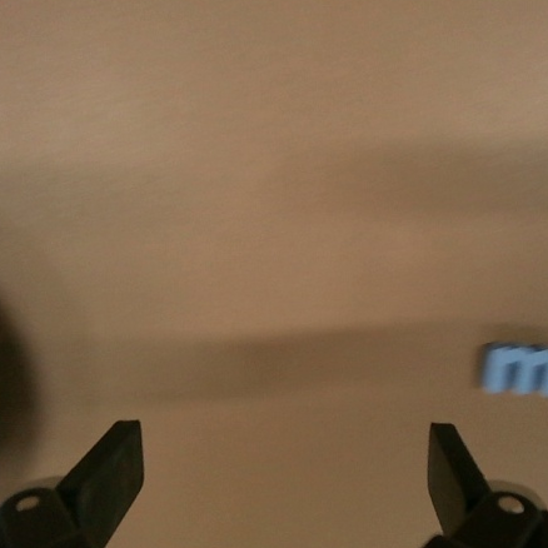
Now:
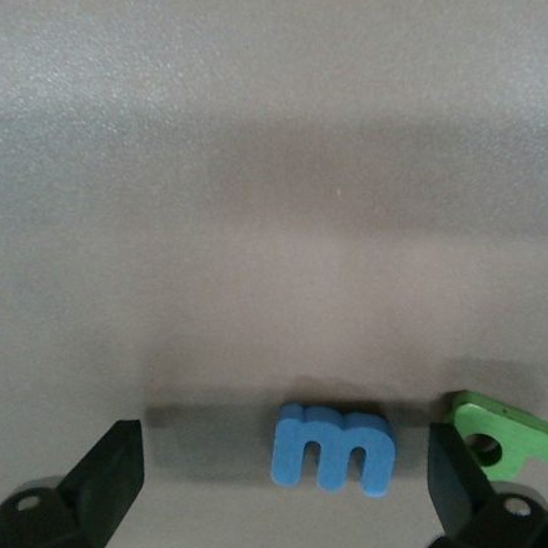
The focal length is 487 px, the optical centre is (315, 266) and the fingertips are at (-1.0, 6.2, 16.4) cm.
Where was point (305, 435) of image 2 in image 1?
[511, 358]
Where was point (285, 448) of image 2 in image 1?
[495, 367]
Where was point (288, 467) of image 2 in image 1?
[497, 379]
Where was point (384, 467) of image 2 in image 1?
out of view
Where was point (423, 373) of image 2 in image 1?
out of view
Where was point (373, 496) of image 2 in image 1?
out of view
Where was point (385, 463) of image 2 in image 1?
out of view
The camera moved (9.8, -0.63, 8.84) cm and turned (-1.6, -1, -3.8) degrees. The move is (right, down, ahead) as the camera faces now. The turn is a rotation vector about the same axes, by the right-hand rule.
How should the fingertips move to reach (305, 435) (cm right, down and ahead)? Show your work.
Match in image 1: (511, 358)
Lens distortion: small
With the camera's turn undone = (511, 358) rotated by (1.6, 1, 3.8) degrees = (514, 358)
Parallax in x = 514 − 305 = 209 px
Pixels from centre = 514 − 315 = 199 px
Depth = (focal length × move right − pixels from centre × move ahead) / parallax = (487 × 9.8 − 199 × 8.84) / 209 = (4772.6 − 1759.16) / 209 = 3013.44 / 209 = 14.4 cm
Right of the camera = (x − centre x) × depth / focal length = (305 − 315) × 14.4 / 487 = -0.3 cm
Down from the camera = (y − centre y) × depth / focal length = (435 − 266) × 14.4 / 487 = 5.0 cm
Offset = (right, down, depth) − fingertips = (-0.3, 5.0, 14.4) − (-1.0, 6.2, 16.4) = (0.7, -1.2, -2.0) cm
Would closing now pinch that exact spot? maybe
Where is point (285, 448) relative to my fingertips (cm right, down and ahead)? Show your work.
Match in image 1: (495, 367)
Lens distortion: small
With the camera's turn undone = (495, 367) rotated by (1.6, 1, 3.8) degrees = (497, 365)
Parallax in x = 497 − 285 = 212 px
Pixels from centre = 497 − 315 = 182 px
Depth = (focal length × move right − pixels from centre × move ahead) / parallax = (487 × 9.8 − 182 × 8.84) / 212 = (4772.6 − 1608.88) / 212 = 3163.72 / 212 = 14.9 cm
Right of the camera = (x − centre x) × depth / focal length = (285 − 315) × 14.9 / 487 = -0.9 cm
Down from the camera = (y − centre y) × depth / focal length = (448 − 266) × 14.9 / 487 = 5.6 cm
Offset = (right, down, depth) − fingertips = (-0.9, 5.6, 14.9) − (-1.0, 6.2, 16.4) = (0.1, -0.6, -1.5) cm
Would closing now pinch that exact spot? yes
